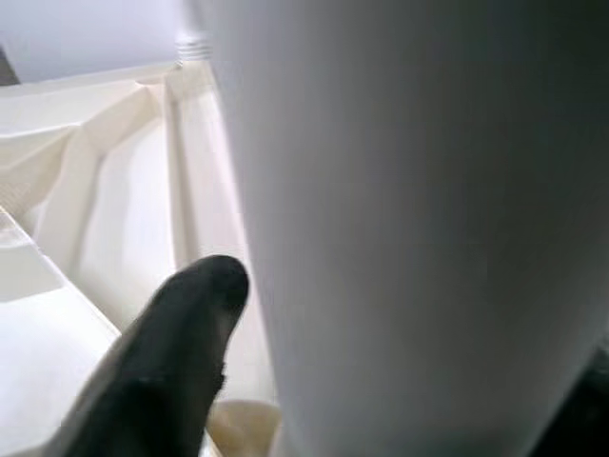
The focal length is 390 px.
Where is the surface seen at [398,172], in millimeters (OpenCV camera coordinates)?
(15, -8, 61)

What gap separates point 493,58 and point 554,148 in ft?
0.05

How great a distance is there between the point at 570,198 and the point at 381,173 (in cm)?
2.9

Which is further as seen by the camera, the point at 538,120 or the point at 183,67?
the point at 183,67

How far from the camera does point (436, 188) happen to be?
0.193 ft

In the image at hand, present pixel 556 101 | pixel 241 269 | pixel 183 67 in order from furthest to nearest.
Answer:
pixel 183 67, pixel 241 269, pixel 556 101

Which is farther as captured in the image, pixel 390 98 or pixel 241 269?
pixel 241 269

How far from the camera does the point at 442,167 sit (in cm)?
5.7

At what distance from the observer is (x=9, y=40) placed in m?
0.48

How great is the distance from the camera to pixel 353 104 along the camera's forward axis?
0.06m

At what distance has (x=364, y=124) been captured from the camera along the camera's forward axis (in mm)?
64

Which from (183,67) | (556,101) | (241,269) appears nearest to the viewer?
(556,101)

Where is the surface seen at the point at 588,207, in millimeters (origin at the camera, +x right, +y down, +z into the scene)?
(45, -3, 60)

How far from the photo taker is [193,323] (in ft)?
0.23

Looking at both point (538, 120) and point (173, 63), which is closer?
point (538, 120)

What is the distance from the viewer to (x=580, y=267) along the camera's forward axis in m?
0.07

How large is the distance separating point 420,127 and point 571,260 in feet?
0.12

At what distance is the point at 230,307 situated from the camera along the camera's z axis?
0.272ft

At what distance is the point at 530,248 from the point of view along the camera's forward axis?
6.2cm

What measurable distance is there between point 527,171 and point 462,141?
11 millimetres

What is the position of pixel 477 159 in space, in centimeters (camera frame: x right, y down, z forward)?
(2.5, -0.9, 5.5)

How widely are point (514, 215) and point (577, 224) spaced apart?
0.01 m
